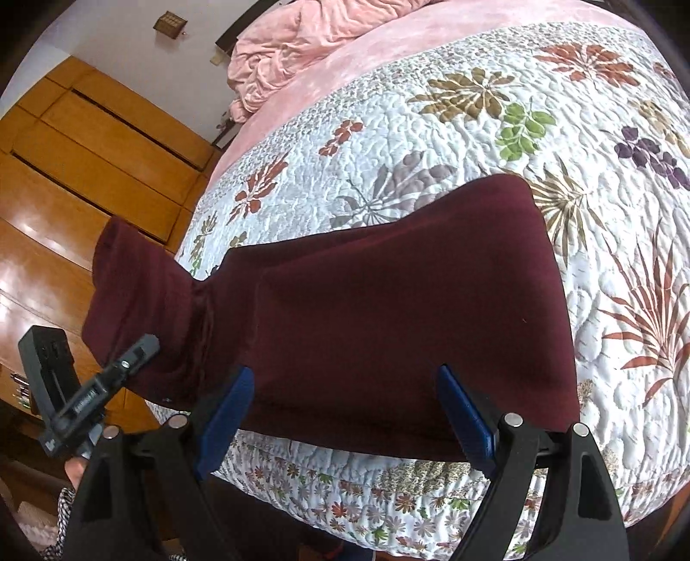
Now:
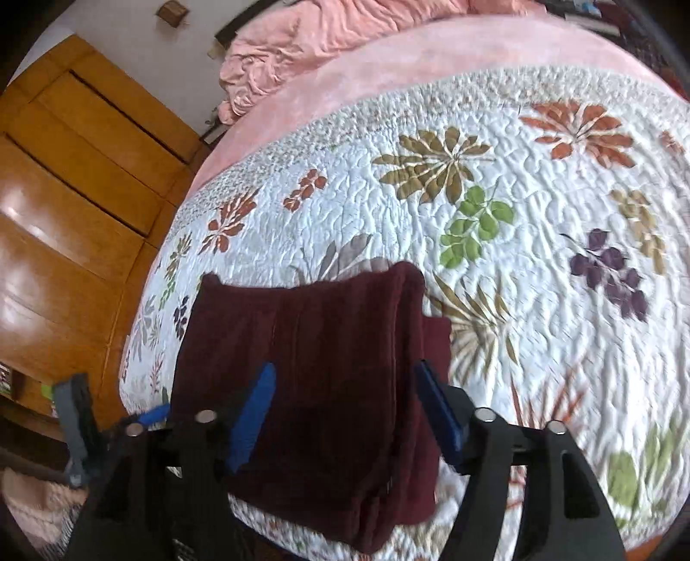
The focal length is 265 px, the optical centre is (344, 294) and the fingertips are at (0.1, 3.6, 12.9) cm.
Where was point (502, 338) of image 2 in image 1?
[585, 209]
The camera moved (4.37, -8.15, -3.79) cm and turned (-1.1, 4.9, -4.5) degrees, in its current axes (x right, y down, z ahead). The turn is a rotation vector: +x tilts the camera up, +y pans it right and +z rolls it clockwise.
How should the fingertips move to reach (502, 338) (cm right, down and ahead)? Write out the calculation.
Same point in image 1: (585, 209)
Lens distortion: too large to triangulate
Depth by eye: about 17.1 cm
Right of the camera: about 11.9 cm
Down from the camera: about 3.3 cm
From the fingertips = (right, down, depth) - fingertips = (11.9, 3.3, 17.1) - (0.1, 3.6, 12.9) = (11.8, -0.3, 4.2) cm
Would the fingertips close on that exact spot? no
